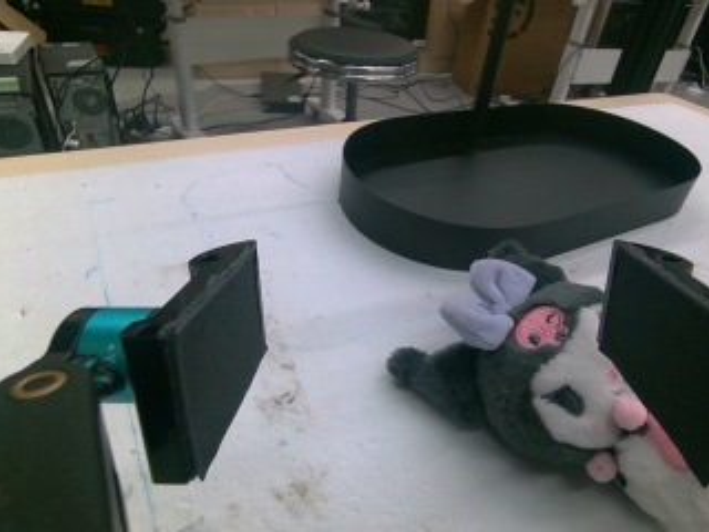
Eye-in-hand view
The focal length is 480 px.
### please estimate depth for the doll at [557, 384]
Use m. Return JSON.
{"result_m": 0.152}

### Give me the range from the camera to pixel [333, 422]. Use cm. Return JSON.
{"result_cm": 18.6}

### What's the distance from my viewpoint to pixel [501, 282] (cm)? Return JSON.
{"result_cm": 18.7}

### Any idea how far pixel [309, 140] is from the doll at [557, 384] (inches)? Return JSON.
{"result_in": 11.7}

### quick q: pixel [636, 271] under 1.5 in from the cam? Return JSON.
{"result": false}

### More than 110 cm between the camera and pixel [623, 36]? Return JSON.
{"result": true}

